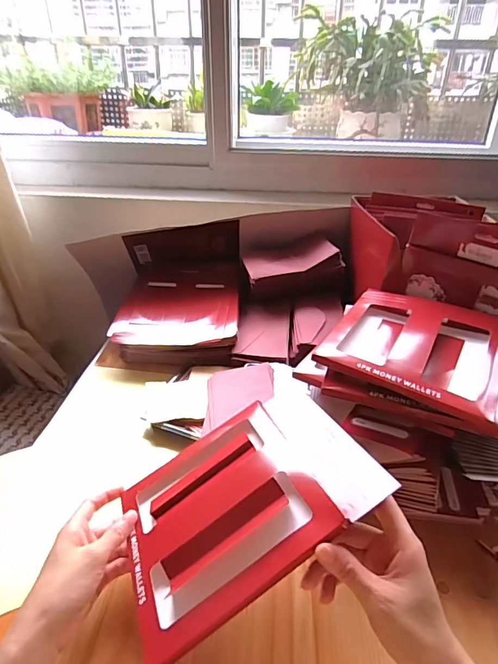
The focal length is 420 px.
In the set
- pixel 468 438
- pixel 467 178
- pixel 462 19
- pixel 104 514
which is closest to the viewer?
pixel 104 514

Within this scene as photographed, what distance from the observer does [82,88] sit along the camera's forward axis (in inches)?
47.02

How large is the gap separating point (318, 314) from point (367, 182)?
315mm

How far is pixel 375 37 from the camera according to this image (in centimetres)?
102.4

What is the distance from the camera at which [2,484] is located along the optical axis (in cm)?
54.8

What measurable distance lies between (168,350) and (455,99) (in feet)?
4.026

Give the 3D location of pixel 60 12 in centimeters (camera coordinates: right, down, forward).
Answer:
(-59.4, -100.6, 133.2)

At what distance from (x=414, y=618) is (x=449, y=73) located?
4.843ft

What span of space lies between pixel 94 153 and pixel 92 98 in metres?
0.464

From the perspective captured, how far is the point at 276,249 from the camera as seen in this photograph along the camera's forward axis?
34.71 inches

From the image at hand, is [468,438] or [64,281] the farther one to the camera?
[64,281]

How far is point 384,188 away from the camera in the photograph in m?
0.898

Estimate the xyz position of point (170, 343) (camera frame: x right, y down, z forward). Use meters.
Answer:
(-0.136, 0.020, 0.734)

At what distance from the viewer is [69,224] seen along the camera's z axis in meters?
0.979

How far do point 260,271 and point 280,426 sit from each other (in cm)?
41.7

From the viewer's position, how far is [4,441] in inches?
36.91

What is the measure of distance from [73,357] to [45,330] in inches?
4.90

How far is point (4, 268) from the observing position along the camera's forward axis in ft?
3.157

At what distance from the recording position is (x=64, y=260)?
103.2cm

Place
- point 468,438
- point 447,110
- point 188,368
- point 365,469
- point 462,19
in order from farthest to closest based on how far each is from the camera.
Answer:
point 447,110
point 462,19
point 188,368
point 468,438
point 365,469

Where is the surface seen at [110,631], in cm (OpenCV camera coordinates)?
(-13.3, 28.8, 40.7)

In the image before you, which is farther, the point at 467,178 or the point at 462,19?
the point at 462,19

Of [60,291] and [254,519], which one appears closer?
[254,519]
